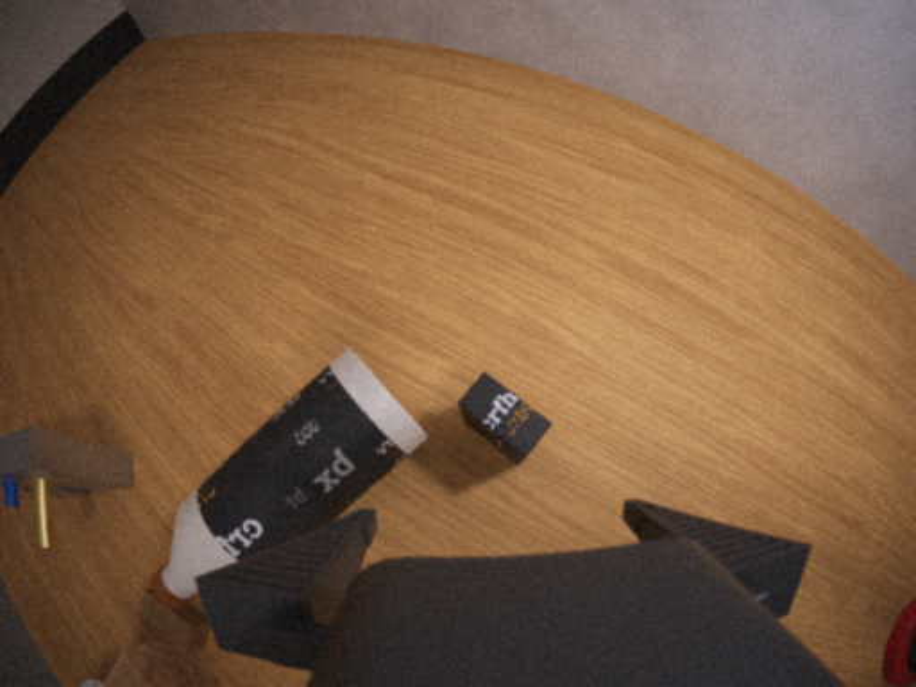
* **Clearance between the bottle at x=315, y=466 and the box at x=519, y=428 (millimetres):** 23 millimeters
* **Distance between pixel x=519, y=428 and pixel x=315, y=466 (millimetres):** 104 millimeters
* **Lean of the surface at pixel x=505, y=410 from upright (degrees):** 90°
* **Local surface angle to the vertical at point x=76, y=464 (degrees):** 0°
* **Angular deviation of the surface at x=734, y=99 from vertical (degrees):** 0°
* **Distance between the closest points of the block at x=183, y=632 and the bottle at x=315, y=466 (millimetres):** 14 millimeters
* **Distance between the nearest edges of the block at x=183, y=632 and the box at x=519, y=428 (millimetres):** 244 millimeters
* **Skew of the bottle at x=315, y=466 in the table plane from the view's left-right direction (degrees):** 43°
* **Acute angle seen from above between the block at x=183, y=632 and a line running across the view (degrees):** 19°
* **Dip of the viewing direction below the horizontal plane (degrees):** 68°
